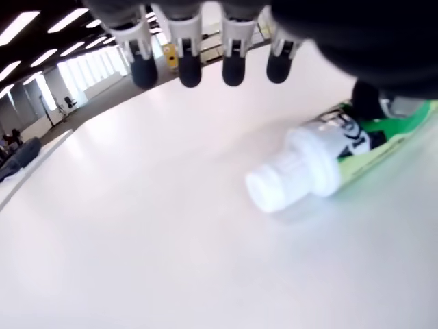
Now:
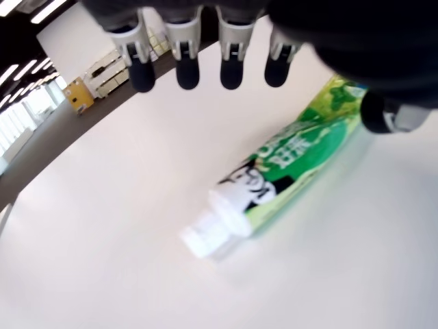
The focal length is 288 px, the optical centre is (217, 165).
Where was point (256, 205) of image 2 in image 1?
moved
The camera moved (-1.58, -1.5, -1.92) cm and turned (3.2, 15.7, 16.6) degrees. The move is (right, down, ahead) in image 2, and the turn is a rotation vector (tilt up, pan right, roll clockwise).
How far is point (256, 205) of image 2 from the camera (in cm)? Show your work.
Same point in image 1: it moved, so can't triangulate
Depth: about 10.7 cm
